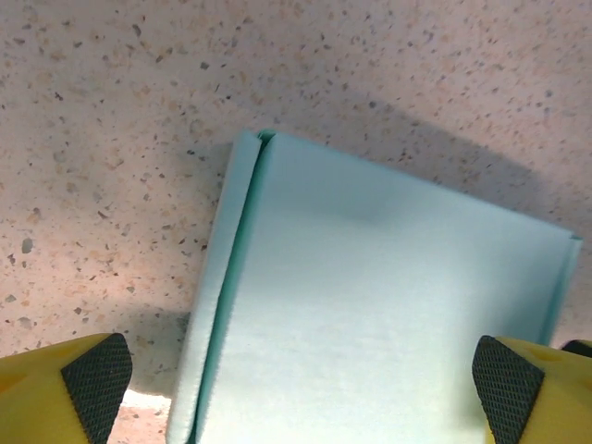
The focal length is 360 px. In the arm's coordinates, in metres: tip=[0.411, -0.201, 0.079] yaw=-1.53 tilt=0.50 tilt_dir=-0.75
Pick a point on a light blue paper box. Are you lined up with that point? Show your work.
Light blue paper box: pixel (354, 284)
Where the gripper would land: (270, 315)
Gap right in the image ≈ 0.030 m
Gap up in the image ≈ 0.008 m
Image right, in the arm's axes = (cos(yaw), sin(yaw)) = (cos(-1.53), sin(-1.53)) = (0.041, -0.999)
Image up, in the arm's axes = (-sin(yaw), cos(yaw)) = (0.999, 0.041)
Move = gap right × image right + gap up × image up = 0.030 × (0.041, -0.999) + 0.008 × (0.999, 0.041) = (0.009, -0.030) m
Goal = tip + move = (0.411, -0.201) + (0.009, -0.030) = (0.420, -0.231) m
Length of the move = √(0.009² + (-0.030)²) = 0.031 m
Lined up (within 0.02 m)? 0.031 ≥ 0.02, so no
